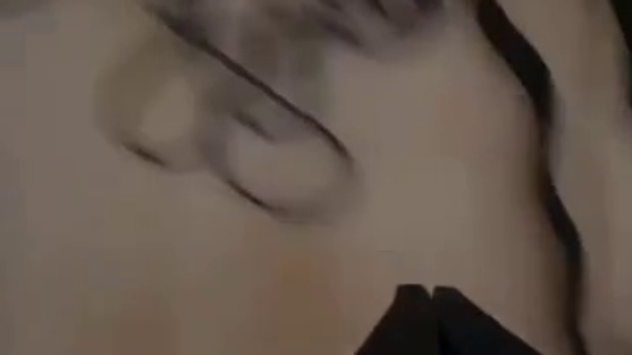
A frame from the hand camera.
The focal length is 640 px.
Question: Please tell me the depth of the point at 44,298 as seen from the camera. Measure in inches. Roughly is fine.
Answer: 7

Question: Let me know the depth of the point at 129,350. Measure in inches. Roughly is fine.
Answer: 7

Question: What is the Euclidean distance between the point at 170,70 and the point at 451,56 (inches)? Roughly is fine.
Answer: 3

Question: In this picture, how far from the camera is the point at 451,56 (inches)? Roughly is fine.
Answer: 8

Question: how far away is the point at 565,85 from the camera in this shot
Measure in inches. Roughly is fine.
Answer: 8

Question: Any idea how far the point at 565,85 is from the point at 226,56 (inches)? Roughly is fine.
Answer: 4

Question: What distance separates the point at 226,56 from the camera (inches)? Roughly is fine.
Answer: 8

